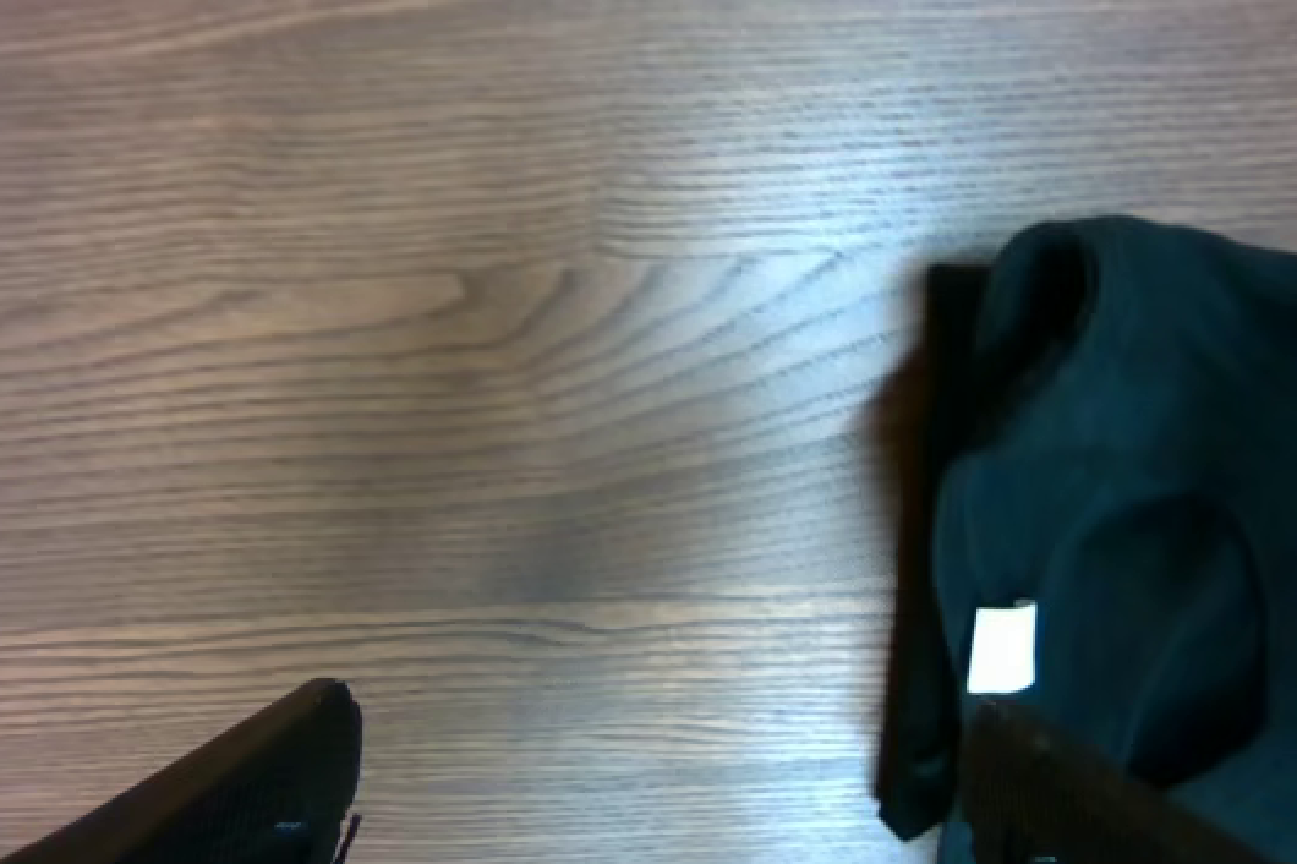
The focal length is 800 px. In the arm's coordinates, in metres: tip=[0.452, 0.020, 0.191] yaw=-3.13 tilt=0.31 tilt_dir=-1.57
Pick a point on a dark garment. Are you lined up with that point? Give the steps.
Dark garment: pixel (1188, 451)
Where the gripper would land: (662, 458)
Gap right in the picture ≈ 0.189 m
Gap up in the picture ≈ 0.006 m
Picture right, in the arm's axes = (cos(yaw), sin(yaw)) = (cos(-3.13), sin(-3.13)) = (-1.000, -0.012)
Picture up, in the arm's axes = (-sin(yaw), cos(yaw)) = (0.012, -1.000)
Move = gap right · picture right + gap up · picture up = 0.189 · (-1.000, -0.012) + 0.006 · (0.012, -1.000) = (-0.189, -0.008) m
Target = tip + move = (0.452, 0.020) + (-0.189, -0.008) = (0.263, 0.012) m
Distance to move = √((-0.189)² + (-0.008)²) = 0.189 m
Lined up (within 0.02 m)? 0.189 ≥ 0.02, so no
